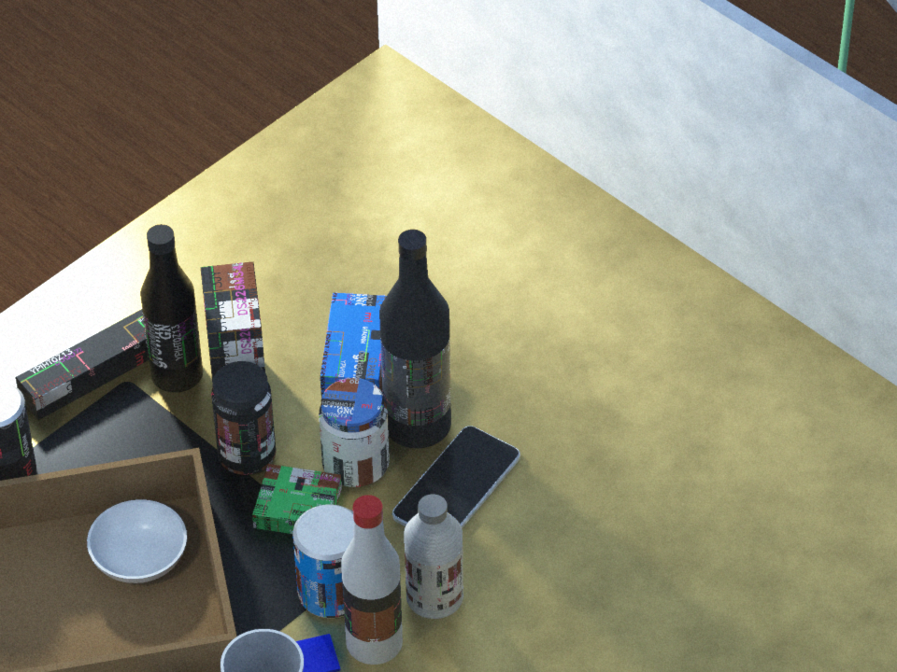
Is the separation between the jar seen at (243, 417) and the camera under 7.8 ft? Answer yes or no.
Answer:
No.
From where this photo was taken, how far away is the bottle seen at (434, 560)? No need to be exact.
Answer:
About 10 ft.
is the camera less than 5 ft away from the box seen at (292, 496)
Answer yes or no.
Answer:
No.
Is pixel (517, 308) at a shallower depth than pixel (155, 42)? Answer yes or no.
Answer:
Yes.
